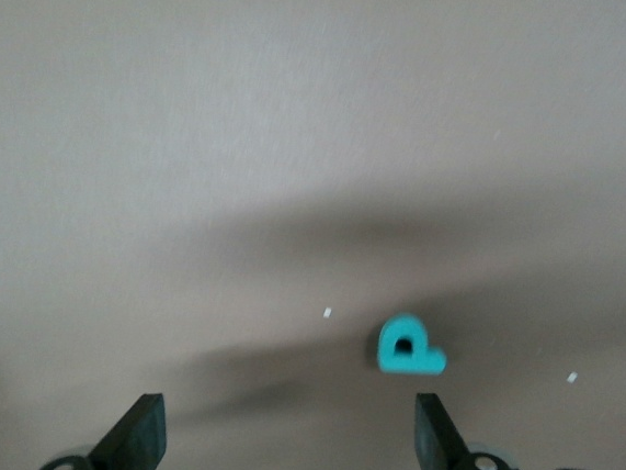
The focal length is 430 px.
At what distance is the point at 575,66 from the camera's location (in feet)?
0.611

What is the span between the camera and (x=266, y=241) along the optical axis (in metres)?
0.198

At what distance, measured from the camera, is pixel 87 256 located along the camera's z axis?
200mm

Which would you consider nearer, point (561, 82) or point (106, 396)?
point (561, 82)

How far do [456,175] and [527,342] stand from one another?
0.090 m

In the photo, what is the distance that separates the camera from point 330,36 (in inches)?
7.29

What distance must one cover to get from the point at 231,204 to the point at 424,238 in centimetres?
9.1

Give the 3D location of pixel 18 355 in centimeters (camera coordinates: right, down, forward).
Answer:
(-14.4, 5.9, 20.7)

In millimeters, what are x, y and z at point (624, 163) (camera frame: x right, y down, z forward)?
(143, -33, 192)

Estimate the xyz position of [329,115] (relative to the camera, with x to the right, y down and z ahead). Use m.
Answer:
(0.007, -0.053, 0.190)

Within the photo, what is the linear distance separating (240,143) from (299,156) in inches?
1.07

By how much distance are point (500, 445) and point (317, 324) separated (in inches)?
4.47

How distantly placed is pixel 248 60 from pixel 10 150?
0.116 m

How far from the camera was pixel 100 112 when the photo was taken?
0.625 feet

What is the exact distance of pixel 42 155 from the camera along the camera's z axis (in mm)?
193

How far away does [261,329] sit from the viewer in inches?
8.04

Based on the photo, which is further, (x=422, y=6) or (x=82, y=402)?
(x=82, y=402)

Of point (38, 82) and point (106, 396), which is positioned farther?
point (106, 396)

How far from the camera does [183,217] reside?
0.197 metres

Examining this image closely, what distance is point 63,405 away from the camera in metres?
0.210

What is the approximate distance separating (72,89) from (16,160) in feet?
0.138
